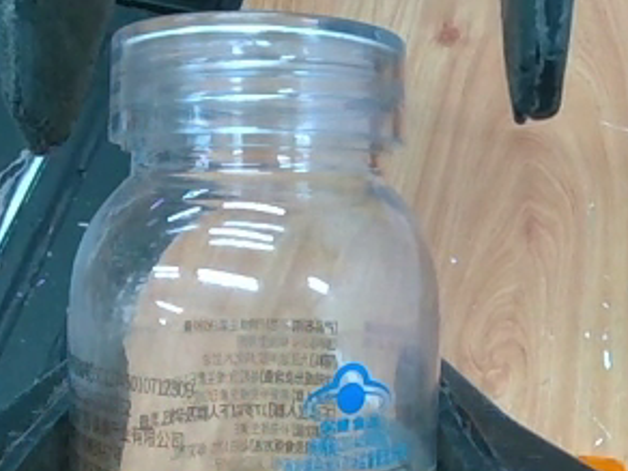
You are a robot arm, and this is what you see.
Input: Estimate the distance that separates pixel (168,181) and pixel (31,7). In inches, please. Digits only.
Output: 1.5
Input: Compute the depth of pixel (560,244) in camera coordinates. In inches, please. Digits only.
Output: 15.3
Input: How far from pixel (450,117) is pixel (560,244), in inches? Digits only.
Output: 3.4
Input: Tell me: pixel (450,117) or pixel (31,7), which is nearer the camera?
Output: pixel (31,7)
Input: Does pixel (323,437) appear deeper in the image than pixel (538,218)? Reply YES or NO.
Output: NO.
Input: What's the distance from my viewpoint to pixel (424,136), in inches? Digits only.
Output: 16.6
